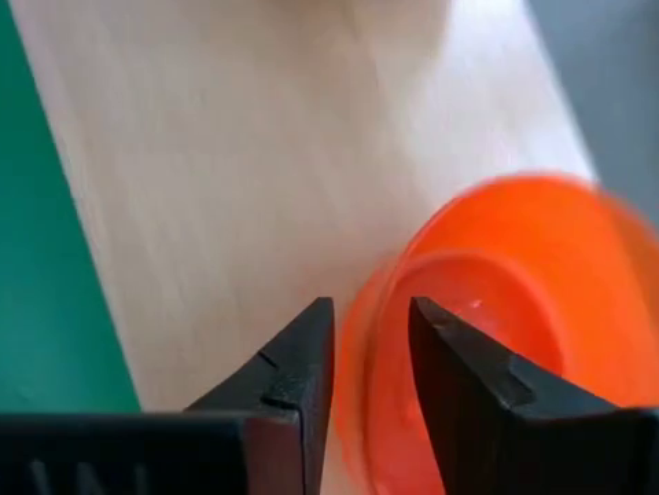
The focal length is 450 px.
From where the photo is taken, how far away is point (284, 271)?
15.5 centimetres

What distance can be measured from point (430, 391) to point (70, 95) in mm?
136

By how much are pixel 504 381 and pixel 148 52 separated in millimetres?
149

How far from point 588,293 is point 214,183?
0.462 ft

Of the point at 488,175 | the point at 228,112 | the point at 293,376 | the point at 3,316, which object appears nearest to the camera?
the point at 293,376

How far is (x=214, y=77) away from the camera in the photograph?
6.26 inches

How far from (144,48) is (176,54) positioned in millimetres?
10

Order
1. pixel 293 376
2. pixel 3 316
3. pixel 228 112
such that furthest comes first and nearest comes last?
pixel 228 112 > pixel 3 316 > pixel 293 376

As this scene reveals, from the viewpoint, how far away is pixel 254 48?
6.59 inches

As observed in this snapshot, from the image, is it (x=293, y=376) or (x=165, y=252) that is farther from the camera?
(x=165, y=252)

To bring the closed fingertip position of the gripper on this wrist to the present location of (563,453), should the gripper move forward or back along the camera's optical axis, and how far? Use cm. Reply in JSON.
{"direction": "back", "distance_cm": 5.9}

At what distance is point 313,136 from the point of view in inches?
6.67

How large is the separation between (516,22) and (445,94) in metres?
0.07

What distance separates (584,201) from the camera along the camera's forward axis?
15.7cm

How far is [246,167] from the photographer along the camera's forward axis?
15.7 centimetres

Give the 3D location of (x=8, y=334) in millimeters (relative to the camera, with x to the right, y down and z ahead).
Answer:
(-88, 24, 125)

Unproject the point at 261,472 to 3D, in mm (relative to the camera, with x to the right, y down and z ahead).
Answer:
(-6, 19, 37)

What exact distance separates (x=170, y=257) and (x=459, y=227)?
0.10 m

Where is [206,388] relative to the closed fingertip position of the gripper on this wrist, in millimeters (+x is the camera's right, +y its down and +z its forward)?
(-52, 25, 31)

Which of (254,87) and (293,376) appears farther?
(254,87)

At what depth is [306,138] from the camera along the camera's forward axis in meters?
0.17

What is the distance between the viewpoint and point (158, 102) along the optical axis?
15.0cm

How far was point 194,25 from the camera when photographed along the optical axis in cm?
16.0

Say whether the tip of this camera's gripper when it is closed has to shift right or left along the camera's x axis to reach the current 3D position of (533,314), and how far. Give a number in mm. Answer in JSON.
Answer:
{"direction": "right", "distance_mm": 64}

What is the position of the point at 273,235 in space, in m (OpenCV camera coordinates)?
(-0.019, -0.004, 0.156)

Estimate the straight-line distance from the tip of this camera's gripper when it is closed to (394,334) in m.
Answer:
0.05

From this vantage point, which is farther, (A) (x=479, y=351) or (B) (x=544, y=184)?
(B) (x=544, y=184)
